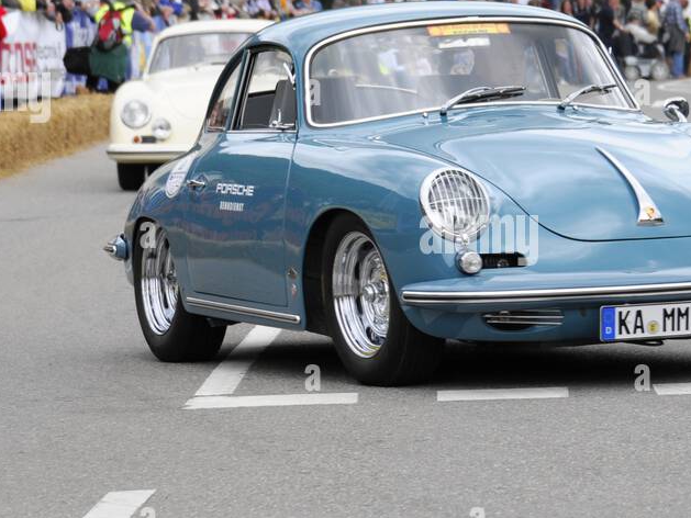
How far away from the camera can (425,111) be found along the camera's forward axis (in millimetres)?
10661

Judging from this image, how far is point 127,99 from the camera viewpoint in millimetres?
23291

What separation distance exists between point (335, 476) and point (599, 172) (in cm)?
220

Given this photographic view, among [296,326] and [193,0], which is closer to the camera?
[296,326]

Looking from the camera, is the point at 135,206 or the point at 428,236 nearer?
the point at 428,236

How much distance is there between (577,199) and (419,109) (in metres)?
1.32

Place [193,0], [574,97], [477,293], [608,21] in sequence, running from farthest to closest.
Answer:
[608,21], [193,0], [574,97], [477,293]

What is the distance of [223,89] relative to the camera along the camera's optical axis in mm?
11718

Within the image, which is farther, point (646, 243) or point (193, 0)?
point (193, 0)

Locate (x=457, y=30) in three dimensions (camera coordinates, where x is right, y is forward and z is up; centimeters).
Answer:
(48, 1098, 98)

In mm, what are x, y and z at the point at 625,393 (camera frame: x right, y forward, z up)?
(1049, 9586, -504)

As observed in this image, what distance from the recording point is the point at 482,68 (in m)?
10.9

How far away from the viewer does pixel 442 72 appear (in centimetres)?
1082

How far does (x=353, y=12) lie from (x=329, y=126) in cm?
76

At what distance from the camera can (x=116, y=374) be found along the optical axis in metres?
11.0

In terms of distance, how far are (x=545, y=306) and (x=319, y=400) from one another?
38.5 inches

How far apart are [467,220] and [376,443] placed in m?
1.22

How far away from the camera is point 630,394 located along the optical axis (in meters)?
9.55

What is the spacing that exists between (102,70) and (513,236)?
2364cm

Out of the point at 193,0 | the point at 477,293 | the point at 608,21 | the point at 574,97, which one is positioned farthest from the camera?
the point at 608,21

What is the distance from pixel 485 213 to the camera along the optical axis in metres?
9.47

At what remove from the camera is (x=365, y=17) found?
1104 cm

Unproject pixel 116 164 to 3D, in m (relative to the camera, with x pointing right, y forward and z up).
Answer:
(-2.33, 26.43, 0.97)
